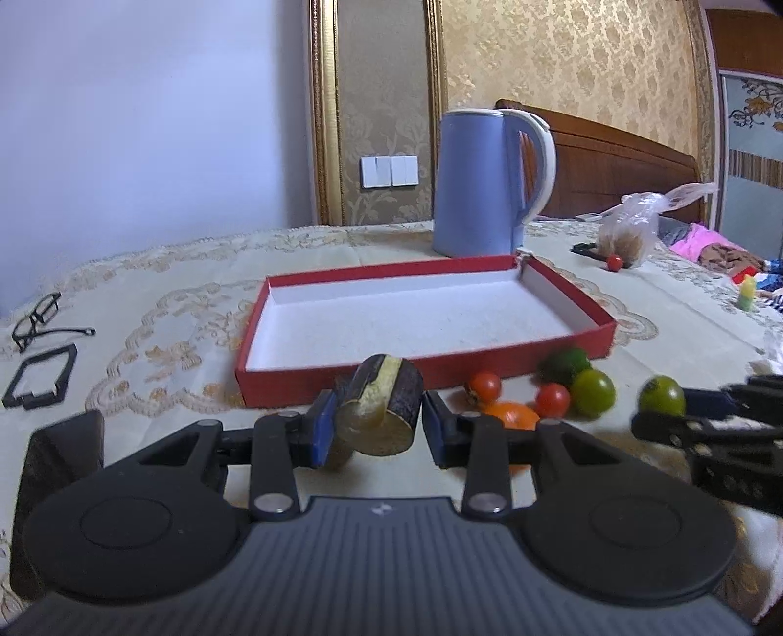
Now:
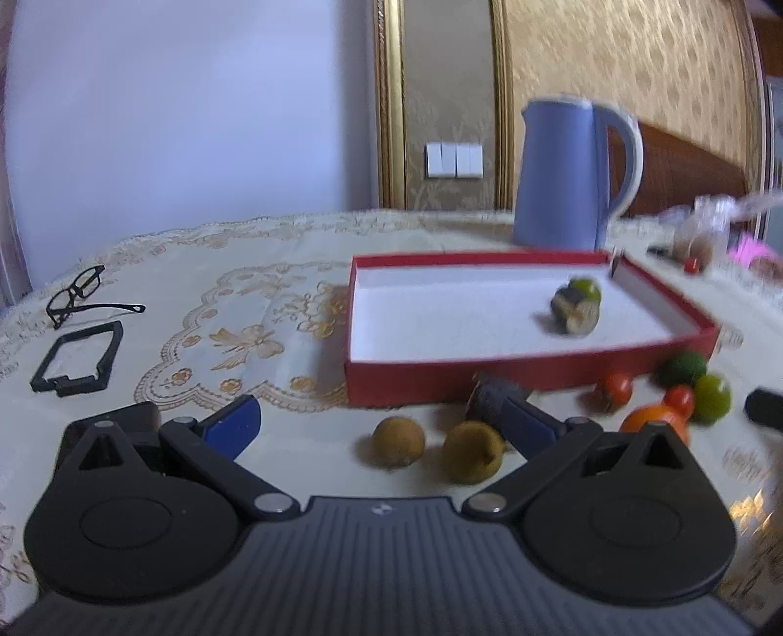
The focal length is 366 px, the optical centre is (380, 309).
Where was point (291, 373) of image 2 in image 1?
[205, 381]
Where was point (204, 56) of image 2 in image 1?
[150, 81]
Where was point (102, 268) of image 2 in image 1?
[58, 295]
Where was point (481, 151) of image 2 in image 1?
[416, 160]
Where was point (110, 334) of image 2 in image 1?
[66, 355]
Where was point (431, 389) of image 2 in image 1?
[308, 391]
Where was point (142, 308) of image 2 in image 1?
[93, 332]
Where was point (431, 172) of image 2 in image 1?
[367, 184]
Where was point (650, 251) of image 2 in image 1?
[575, 248]
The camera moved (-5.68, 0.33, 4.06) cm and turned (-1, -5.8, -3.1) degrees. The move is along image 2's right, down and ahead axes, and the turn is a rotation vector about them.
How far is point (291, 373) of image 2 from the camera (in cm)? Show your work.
In image 1: (205, 381)
Lens distortion: too large to triangulate
Estimated depth: about 24.8 cm
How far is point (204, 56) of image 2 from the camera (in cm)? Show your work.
In image 1: (150, 81)
Lens distortion: too large to triangulate
Estimated depth: about 73.7 cm
